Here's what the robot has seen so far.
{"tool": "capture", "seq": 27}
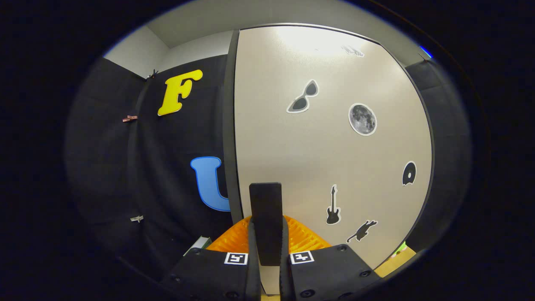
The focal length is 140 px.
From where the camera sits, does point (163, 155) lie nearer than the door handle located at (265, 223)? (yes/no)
No
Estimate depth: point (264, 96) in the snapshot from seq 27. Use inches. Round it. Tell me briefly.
About 6 inches.
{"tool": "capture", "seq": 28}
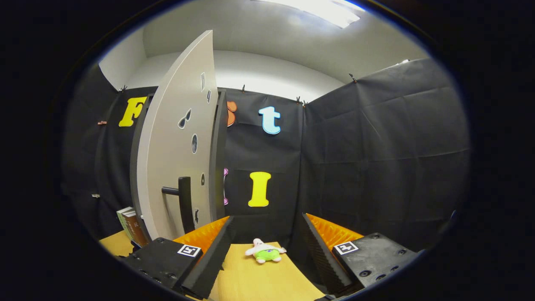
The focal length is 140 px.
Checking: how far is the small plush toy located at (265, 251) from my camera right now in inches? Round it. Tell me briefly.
The small plush toy located at (265, 251) sits about 16 inches away.
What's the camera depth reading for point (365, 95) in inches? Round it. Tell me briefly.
Its depth is about 22 inches.
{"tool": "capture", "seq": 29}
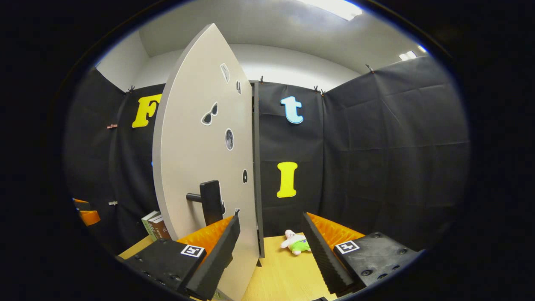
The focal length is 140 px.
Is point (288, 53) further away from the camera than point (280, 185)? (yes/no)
Yes
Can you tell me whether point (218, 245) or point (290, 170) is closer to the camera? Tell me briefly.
The closer one is point (218, 245).
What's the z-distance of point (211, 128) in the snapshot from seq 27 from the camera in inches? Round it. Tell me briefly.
It's roughly 21 inches from the lens.
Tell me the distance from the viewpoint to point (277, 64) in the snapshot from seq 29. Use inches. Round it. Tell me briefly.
About 45 inches.
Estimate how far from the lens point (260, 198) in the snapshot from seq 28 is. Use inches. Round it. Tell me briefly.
I'd say 37 inches.
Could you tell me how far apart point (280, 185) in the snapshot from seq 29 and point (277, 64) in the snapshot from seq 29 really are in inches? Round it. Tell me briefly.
Best guess: 51 inches.
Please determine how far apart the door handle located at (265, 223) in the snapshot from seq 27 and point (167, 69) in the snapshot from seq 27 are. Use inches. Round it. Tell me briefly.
38 inches
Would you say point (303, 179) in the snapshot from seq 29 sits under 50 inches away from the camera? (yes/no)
Yes
